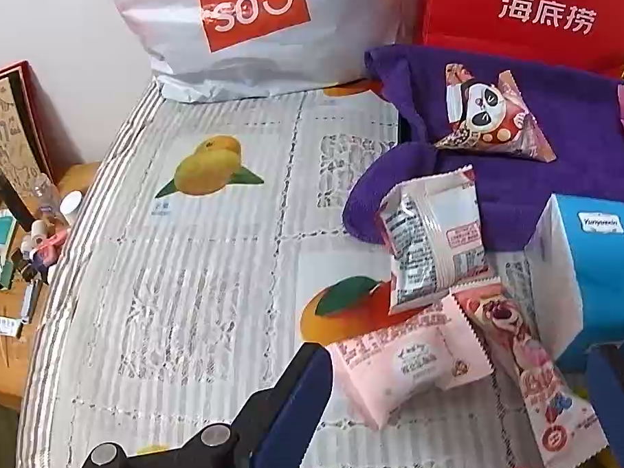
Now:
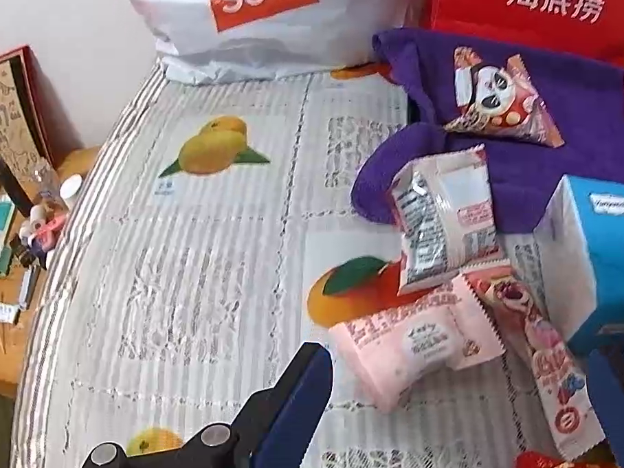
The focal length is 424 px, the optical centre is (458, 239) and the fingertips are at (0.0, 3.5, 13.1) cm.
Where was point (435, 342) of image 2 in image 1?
[424, 362]
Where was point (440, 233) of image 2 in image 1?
[429, 254]
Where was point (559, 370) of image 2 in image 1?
[547, 389]
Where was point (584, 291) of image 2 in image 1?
[572, 310]
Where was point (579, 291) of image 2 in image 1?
[567, 311]
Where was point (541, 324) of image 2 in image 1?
[530, 343]
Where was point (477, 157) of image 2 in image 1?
[466, 178]
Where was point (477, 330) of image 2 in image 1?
[466, 350]
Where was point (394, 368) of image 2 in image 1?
[384, 388]
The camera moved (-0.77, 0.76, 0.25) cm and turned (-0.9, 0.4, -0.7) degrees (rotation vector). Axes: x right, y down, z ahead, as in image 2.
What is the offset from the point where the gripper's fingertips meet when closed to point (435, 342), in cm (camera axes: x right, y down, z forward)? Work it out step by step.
Match in image 1: (424, 362)
Lens distortion: small
With the camera's turn undone = (424, 362) rotated by (0.9, -0.4, 0.7) degrees = (420, 354)
Parallax in x = 420 − 435 = -15 px
Pixels from centre = 420 − 458 = -38 px
Depth = (focal length × move right − pixels from centre × move ahead) / parallax = (424 × (-0.77) − (-38) × 0.25) / (-15) = (-326.48 − (-9.5)) / (-15) = -316.98 / (-15) = 21.1 cm
Right of the camera = (x − centre x) × depth / focal length = (435 − 458) × 21.1 / 424 = -1.1 cm
Down from the camera = (y − centre y) × depth / focal length = (342 − 239) × 21.1 / 424 = 5.1 cm
From the fingertips = (right, down, depth) − fingertips = (-1.1, 5.1, 21.1) − (0.0, 3.5, 13.1) = (-1.1, 1.6, 8.0) cm
If I closed now, would that point be between the fingertips? no
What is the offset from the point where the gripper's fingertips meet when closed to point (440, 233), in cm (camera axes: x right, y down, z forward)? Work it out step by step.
Match in image 1: (429, 254)
Lens distortion: small
With the camera's turn undone = (429, 254) rotated by (0.9, -0.4, 0.7) degrees = (426, 247)
Parallax in x = 426 − 440 = -14 px
Pixels from centre = 426 − 458 = -32 px
Depth = (focal length × move right − pixels from centre × move ahead) / parallax = (424 × (-0.77) − (-32) × 0.25) / (-14) = (-326.48 − (-8)) / (-14) = -318.48 / (-14) = 22.7 cm
Right of the camera = (x − centre x) × depth / focal length = (440 − 458) × 22.7 / 424 = -1.0 cm
Down from the camera = (y − centre y) × depth / focal length = (233 − 239) × 22.7 / 424 = -0.3 cm
From the fingertips = (right, down, depth) − fingertips = (-1.0, -0.3, 22.7) − (0.0, 3.5, 13.1) = (-1.0, -3.8, 9.6) cm
If I closed now, would that point be between the fingertips? no
